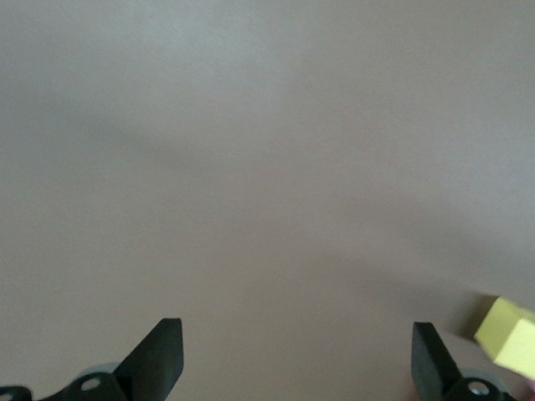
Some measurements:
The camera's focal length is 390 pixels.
Operator: Estimate the straight-line distance from the gripper tips to the yellow block seen at (517, 339). No need to be exact.
Robot: Around 0.39 m.
